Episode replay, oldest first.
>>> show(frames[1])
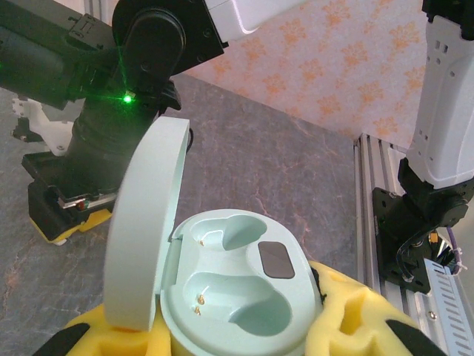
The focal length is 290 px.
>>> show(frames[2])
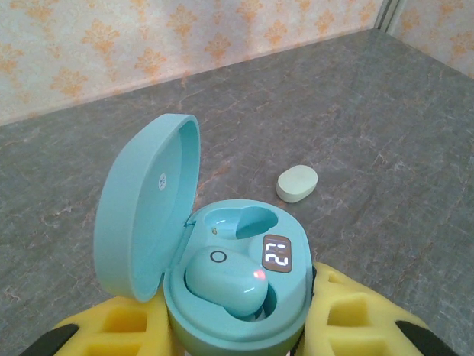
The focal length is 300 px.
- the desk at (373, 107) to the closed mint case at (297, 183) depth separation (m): 0.159
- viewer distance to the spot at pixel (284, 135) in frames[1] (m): 0.610
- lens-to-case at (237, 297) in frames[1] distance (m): 0.072
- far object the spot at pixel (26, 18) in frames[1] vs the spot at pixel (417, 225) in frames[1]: spot at pixel (417, 225) in frames[1]
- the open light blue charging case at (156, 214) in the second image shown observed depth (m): 0.088
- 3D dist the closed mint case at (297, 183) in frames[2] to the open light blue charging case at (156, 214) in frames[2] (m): 0.324
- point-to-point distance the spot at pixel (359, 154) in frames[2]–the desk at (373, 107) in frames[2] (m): 0.137
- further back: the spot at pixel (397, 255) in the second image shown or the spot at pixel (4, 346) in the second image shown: spot at pixel (397, 255) in the second image shown
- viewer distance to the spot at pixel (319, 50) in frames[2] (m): 0.689
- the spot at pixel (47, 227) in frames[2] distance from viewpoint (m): 0.361
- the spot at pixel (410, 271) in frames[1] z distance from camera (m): 0.410
